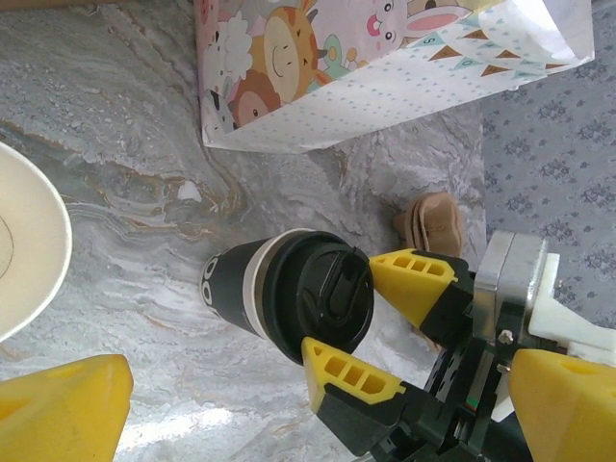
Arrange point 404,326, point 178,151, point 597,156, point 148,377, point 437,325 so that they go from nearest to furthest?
point 437,325 → point 148,377 → point 178,151 → point 404,326 → point 597,156

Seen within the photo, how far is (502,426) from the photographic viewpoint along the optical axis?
187 mm

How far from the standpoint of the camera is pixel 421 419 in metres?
0.17

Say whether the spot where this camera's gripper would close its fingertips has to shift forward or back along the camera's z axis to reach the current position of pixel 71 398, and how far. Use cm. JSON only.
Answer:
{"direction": "back", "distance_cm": 2.0}

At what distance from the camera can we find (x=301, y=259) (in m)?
0.23

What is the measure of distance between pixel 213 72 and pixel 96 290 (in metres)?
0.19

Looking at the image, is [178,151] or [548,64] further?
[178,151]

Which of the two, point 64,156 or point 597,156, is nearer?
point 64,156

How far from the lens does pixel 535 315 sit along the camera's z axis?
5.79 inches

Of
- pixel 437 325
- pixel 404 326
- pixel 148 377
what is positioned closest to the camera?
pixel 437 325

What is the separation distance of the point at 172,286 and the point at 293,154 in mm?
186

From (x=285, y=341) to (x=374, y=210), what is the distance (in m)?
0.30

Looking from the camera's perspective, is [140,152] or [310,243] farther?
[140,152]

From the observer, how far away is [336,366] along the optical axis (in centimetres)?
20.5

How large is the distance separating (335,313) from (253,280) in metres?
0.06

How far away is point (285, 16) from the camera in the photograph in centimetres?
23.3

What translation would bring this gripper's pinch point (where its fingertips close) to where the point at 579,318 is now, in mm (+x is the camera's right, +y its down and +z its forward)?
(101, -2, 50)

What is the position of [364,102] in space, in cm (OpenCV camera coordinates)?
(3.6, -8.9, 26.0)

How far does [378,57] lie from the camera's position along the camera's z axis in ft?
0.65

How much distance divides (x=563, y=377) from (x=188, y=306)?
0.30 metres

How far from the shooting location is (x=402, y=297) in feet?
0.87

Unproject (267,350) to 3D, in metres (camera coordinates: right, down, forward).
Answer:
(-0.045, 0.118, 0.373)

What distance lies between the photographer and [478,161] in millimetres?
709

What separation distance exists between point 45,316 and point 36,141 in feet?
0.39

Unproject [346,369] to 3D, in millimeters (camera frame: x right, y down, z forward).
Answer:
(17, 72, 198)

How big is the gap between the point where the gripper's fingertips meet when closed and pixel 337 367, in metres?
0.12

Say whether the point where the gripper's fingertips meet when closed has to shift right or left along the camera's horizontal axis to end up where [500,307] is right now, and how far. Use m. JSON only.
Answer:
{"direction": "right", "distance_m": 0.077}
